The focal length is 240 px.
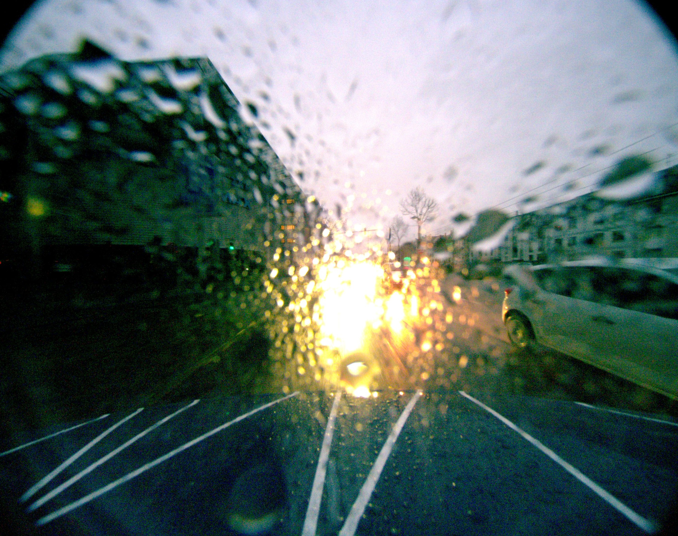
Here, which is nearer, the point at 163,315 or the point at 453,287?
the point at 163,315

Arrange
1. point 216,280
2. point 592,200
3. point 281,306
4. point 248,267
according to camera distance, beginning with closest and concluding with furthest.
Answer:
1. point 281,306
2. point 216,280
3. point 248,267
4. point 592,200

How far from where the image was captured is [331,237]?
27677mm

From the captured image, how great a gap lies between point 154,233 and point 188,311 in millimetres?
23472

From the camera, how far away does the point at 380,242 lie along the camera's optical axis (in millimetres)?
64940

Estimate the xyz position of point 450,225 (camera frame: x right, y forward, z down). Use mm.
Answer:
(10801, 23384, -4406)

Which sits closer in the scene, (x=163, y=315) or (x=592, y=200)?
(x=163, y=315)

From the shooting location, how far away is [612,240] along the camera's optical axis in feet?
119

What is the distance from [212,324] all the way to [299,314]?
283 centimetres

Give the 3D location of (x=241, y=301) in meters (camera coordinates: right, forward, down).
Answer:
(-4.54, 10.95, 1.41)

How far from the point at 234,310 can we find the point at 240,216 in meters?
27.5

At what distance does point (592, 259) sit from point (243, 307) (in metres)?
54.5

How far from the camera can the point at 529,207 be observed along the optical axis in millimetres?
25166

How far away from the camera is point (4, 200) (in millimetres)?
30793

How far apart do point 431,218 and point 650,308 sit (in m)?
22.3

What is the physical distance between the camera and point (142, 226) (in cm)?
2524

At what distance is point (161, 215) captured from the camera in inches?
1023

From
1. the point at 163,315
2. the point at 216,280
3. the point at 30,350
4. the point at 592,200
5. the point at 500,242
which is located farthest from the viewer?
the point at 500,242

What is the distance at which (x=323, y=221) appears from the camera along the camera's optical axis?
26.5m

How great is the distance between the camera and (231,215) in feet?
104

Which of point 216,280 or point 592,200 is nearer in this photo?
point 216,280

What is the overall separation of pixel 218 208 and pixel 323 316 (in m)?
4.45

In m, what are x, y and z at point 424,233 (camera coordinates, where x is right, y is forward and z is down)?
(8.62, 24.38, -3.82)
